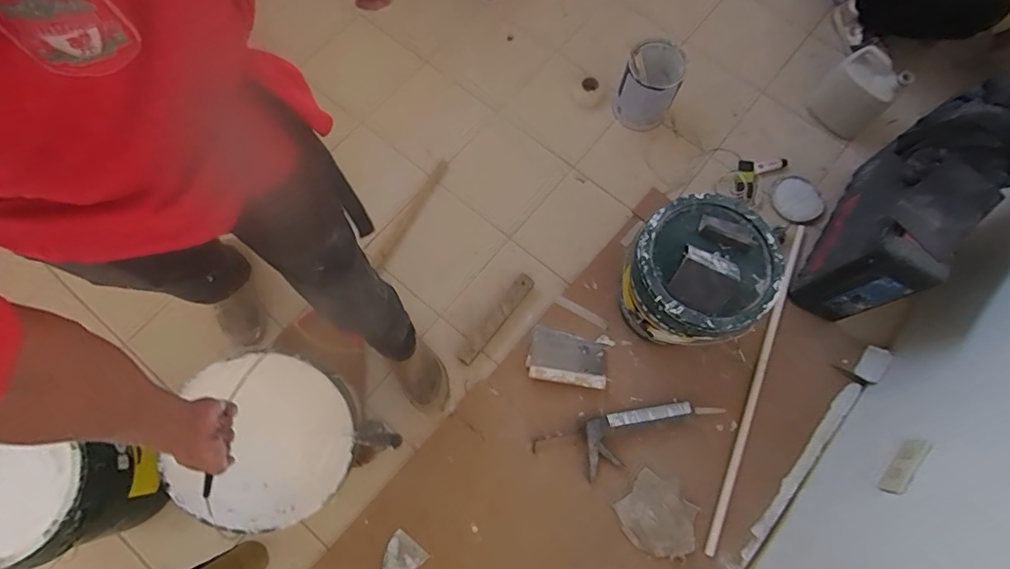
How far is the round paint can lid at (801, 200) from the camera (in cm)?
151.1
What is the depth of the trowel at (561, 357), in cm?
135.1
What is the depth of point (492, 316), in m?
1.368
